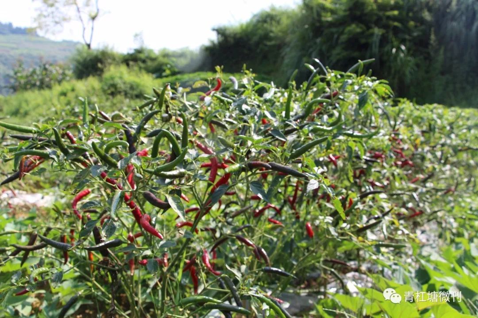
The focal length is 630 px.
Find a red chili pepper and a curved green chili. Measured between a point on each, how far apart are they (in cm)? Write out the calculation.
Red chili pepper: at (77, 199), depth ≈ 140.2 cm
Curved green chili: at (306, 148), depth ≈ 125.5 cm
Offset in the image plane ≈ 50.9 cm
Depth offset = 140.2 − 125.5 = 14.7 cm
Straight-line distance = √(offset in the image plane² + depth offset²) = √(50.9² + 14.7²) = 53.0 cm
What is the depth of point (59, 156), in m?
1.225
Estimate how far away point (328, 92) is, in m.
1.623
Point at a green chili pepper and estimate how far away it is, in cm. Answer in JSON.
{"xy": [198, 300], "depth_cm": 124.6}
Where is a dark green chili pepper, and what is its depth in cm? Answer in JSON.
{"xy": [168, 173], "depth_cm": 112.1}
